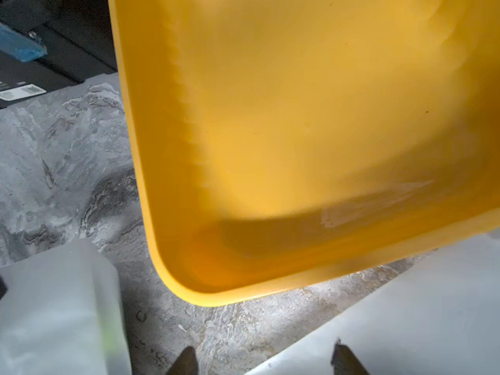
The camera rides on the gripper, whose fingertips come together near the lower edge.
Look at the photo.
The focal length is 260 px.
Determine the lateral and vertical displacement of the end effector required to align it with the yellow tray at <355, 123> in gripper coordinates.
6.8 cm to the right and 5.4 cm up
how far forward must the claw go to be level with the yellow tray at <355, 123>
15.4 cm
